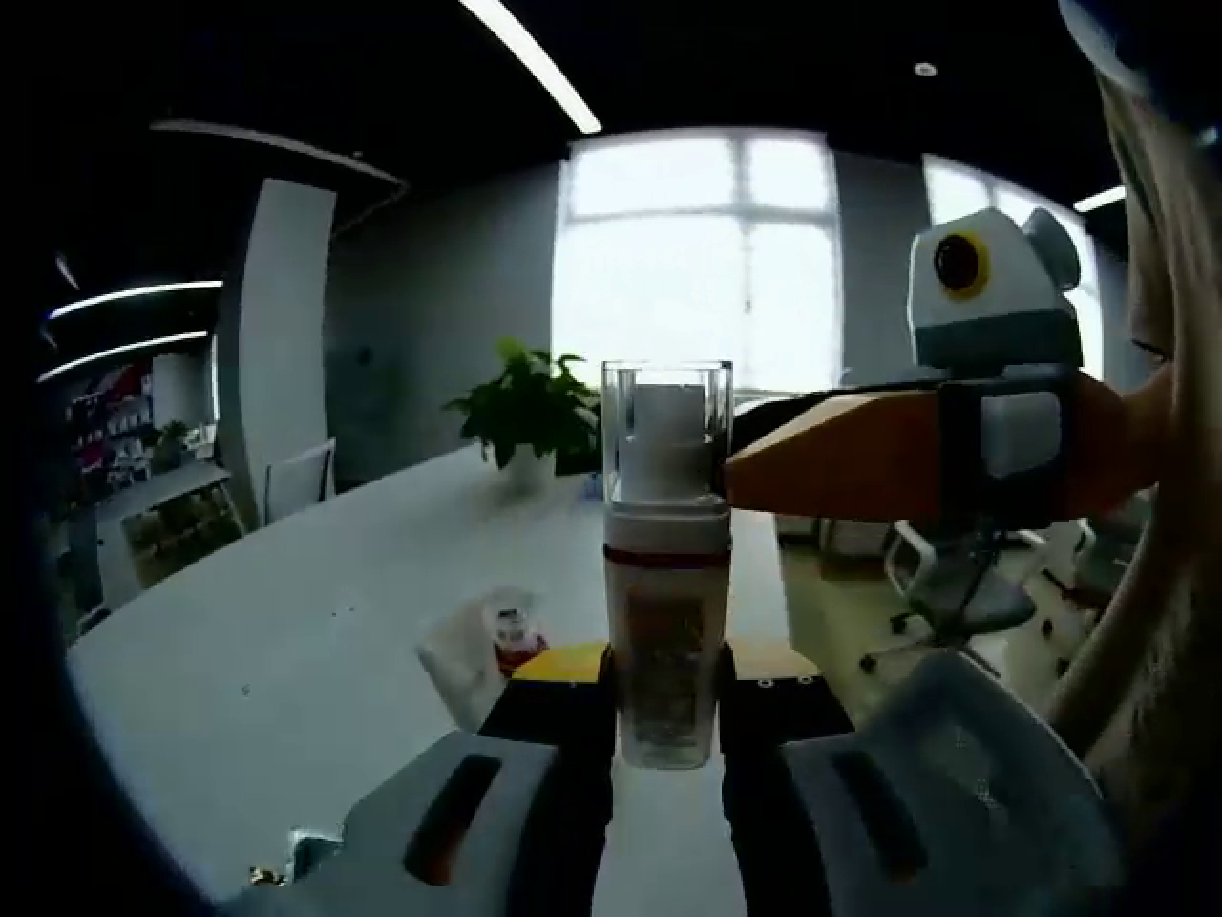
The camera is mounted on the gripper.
(1) To grasp the small bottle at (663, 411), what opening width is needed in cm?
Solution: 3
